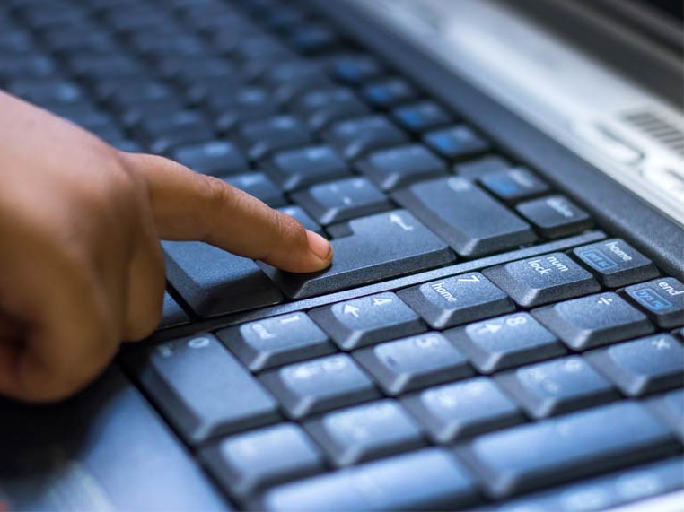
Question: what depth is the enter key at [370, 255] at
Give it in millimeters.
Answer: 308 mm.

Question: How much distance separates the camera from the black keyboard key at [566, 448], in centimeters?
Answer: 25.5 cm.

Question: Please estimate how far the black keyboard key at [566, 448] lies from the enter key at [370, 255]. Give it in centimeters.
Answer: 6.9 cm.

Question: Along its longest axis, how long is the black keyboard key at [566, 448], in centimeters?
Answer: 3.3 cm.

